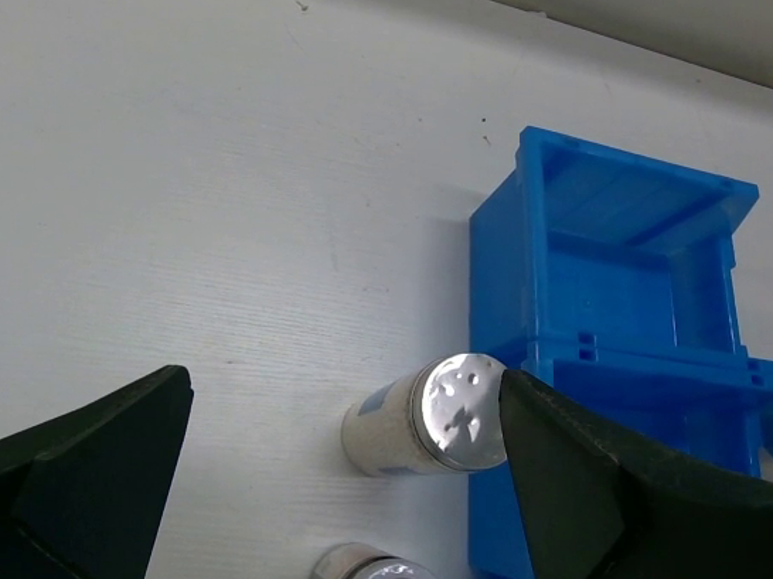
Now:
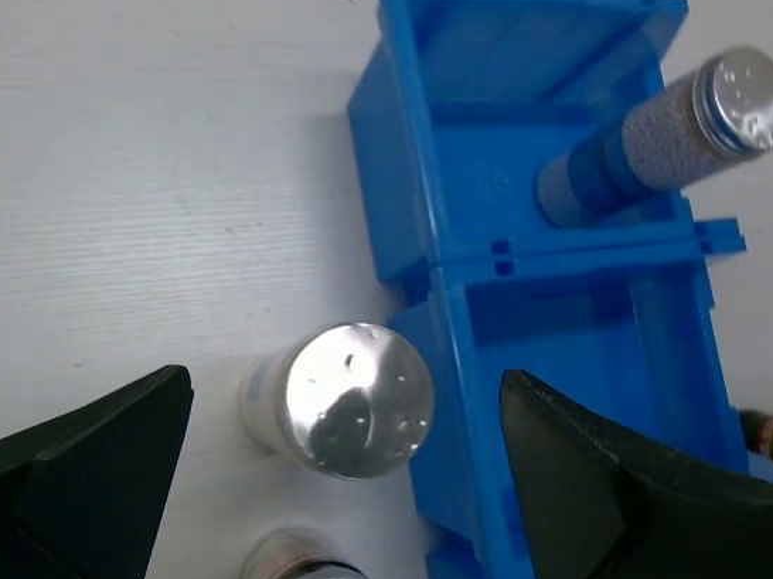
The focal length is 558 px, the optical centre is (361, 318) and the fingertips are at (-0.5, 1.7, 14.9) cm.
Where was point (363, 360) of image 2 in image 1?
[481, 379]
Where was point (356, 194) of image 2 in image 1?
[465, 285]
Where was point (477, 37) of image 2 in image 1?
[585, 186]
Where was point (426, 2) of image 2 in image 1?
[553, 152]
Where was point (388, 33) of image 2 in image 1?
[523, 168]
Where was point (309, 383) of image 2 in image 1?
[441, 388]
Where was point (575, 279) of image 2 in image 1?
[643, 382]
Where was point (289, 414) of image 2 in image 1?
[422, 409]
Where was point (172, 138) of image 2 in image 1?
[336, 212]
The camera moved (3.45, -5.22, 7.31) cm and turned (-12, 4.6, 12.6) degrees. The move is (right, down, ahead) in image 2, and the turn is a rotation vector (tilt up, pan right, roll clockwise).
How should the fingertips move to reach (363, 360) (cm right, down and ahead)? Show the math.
In image 1: (481, 379)
Lens distortion: small
Without the rotation = (481, 379) rotated by (12, -4.6, -12.6) degrees = (433, 240)
Parallax in y = 240 - 360 = -120 px
Pixels from centre = 240 - 318 = -78 px
Depth = (focal length * move down - pixels from centre * move ahead) / parallax = (558 * (-5.22) - (-78) * 7.31) / (-120) = (-2912.76 - (-570.18)) / (-120) = -2342.58 / (-120) = 19.5 cm
Right of the camera = (x - centre x) * depth / focal length = (363 - 361) * 19.5 / 558 = 0.1 cm
Down from the camera = (y - centre y) * depth / focal length = (360 - 318) * 19.5 / 558 = 1.5 cm
From the fingertips = (right, down, depth) - fingertips = (0.1, 1.5, 19.5) - (-0.5, 1.7, 14.9) = (0.6, -0.2, 4.6) cm
Would closing now pinch that exact spot? no
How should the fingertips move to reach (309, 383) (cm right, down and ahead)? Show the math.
In image 1: (441, 388)
Lens distortion: small
Without the rotation = (441, 388) rotated by (12, -4.6, -12.6) degrees = (396, 257)
Parallax in y = 257 - 383 = -126 px
Pixels from centre = 257 - 318 = -61 px
Depth = (focal length * move down - pixels from centre * move ahead) / parallax = (558 * (-5.22) - (-61) * 7.31) / (-126) = (-2912.76 - (-445.91)) / (-126) = -2466.85 / (-126) = 19.6 cm
Right of the camera = (x - centre x) * depth / focal length = (309 - 361) * 19.6 / 558 = -1.8 cm
Down from the camera = (y - centre y) * depth / focal length = (383 - 318) * 19.6 / 558 = 2.3 cm
From the fingertips = (right, down, depth) - fingertips = (-1.8, 2.3, 19.6) - (-0.5, 1.7, 14.9) = (-1.3, 0.6, 4.7) cm
Would closing now pinch that exact spot? no
